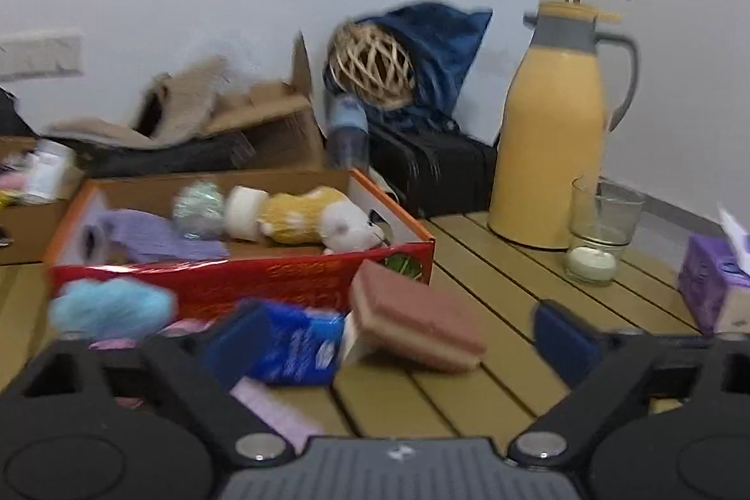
### If this photo were cropped to just its right half, would most of the yellow thermos jug survive the crop?
yes

### Which side of the image, left or right, is farther from the yellow thermos jug?
left

